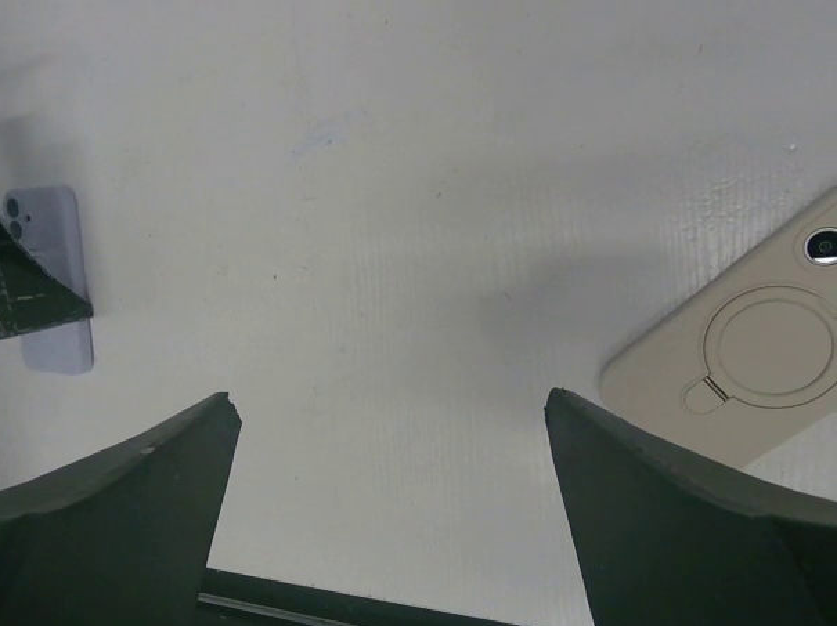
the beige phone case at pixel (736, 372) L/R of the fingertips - right
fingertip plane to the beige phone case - 66 millimeters
